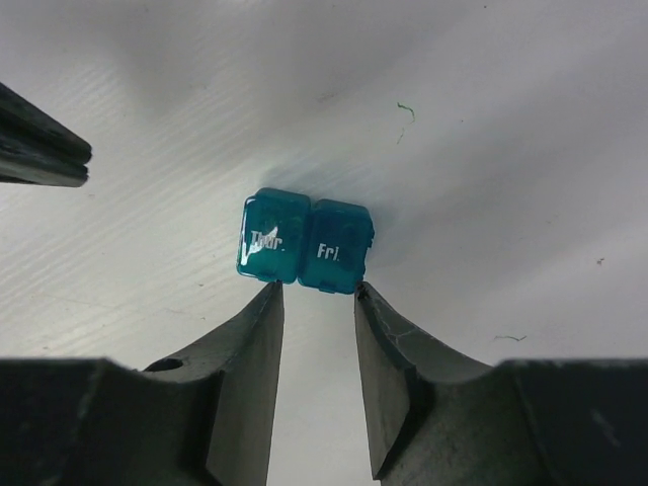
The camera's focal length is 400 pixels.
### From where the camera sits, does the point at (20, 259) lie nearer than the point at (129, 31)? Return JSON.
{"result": false}

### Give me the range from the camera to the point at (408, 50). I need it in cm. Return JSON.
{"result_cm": 16.8}

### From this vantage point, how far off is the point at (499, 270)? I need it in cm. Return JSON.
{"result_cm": 20.2}

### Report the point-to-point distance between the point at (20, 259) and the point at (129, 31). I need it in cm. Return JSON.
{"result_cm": 13.4}

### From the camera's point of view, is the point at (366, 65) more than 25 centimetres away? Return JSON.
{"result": false}

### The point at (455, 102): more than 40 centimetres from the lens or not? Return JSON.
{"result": false}

